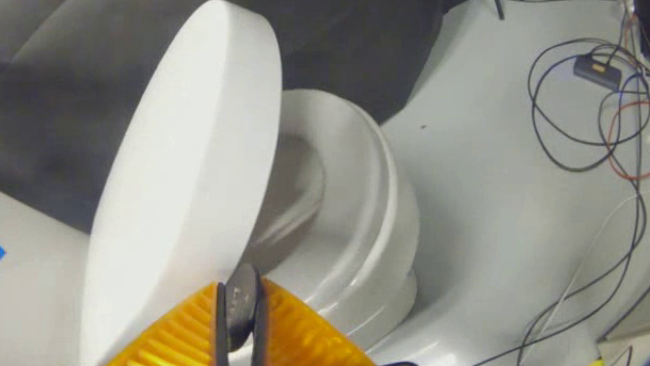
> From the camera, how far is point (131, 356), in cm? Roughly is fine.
8 cm
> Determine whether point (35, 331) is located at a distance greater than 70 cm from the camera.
no
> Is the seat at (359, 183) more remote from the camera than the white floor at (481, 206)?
no
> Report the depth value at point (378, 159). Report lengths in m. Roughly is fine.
0.30 m
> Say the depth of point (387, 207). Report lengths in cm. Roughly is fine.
28 cm
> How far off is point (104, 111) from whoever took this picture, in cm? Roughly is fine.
60 cm
